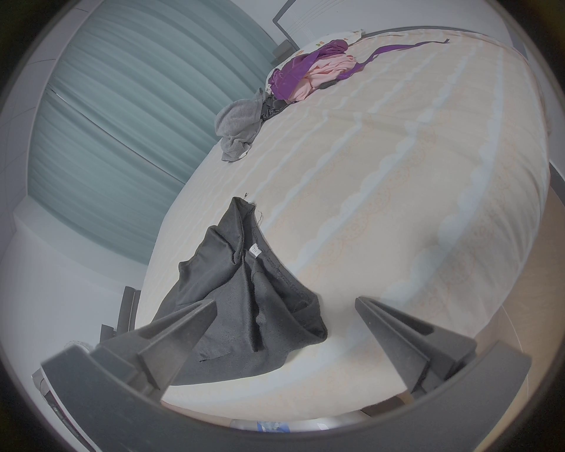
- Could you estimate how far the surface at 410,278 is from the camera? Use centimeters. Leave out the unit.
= 7.6
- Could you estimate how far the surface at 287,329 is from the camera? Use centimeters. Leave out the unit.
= 10.1
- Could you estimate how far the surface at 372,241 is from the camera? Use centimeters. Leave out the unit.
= 10.3
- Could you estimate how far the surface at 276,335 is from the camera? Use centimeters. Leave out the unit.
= 10.3
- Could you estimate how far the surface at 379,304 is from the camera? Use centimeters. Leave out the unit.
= 7.2
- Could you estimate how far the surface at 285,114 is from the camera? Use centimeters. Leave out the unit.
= 35.3
